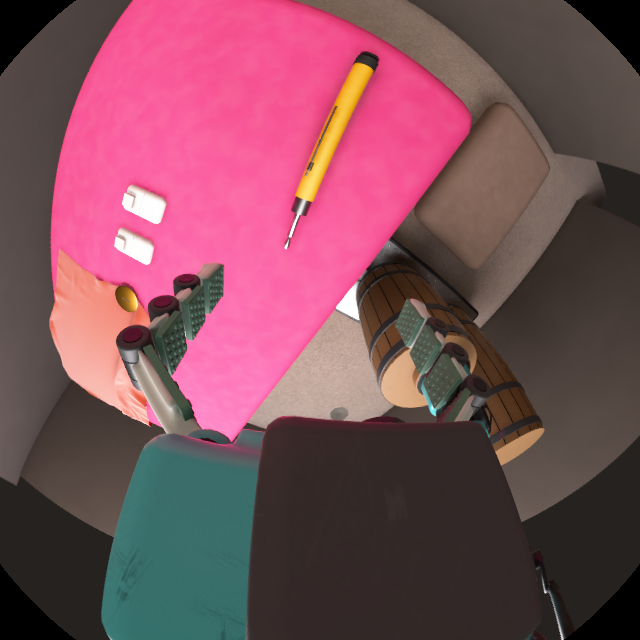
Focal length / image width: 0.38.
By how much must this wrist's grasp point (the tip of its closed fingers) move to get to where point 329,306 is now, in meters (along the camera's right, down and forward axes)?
(0.025, -0.016, 0.409)

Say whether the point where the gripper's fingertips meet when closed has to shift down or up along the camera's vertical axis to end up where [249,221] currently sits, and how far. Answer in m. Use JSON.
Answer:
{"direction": "up", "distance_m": 0.177}

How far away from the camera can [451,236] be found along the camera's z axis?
0.939m

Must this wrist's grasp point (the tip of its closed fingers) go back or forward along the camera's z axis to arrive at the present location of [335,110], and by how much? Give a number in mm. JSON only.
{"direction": "forward", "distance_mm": 142}

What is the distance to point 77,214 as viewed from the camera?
14.17 inches

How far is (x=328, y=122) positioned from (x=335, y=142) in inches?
1.51

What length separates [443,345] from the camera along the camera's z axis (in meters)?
0.114

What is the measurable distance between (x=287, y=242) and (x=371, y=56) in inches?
15.65

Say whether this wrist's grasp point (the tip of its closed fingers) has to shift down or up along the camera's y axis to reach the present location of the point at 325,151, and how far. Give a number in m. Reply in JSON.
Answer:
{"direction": "up", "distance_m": 0.266}

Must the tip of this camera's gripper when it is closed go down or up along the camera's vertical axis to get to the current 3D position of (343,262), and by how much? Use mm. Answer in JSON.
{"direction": "up", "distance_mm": 103}

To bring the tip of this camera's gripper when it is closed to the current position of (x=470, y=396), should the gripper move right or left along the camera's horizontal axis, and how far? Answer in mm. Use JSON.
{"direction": "right", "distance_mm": 65}

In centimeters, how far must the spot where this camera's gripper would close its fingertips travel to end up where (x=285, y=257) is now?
35.5

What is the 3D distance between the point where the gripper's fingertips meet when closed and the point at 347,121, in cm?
36.1

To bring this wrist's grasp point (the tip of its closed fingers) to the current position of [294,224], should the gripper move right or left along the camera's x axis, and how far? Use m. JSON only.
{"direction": "left", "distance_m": 0.045}

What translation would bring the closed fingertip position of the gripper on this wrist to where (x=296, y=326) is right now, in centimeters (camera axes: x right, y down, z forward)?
(-5.3, 3.1, 42.9)

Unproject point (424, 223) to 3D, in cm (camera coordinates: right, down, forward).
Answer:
(46.4, -42.9, 95.1)

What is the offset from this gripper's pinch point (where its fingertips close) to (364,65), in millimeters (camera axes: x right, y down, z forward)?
(76, -405, 87)

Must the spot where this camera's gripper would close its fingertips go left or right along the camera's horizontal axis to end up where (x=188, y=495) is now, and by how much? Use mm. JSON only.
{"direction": "left", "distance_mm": 19}

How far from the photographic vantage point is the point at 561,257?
3.425ft

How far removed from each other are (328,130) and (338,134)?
1.8cm
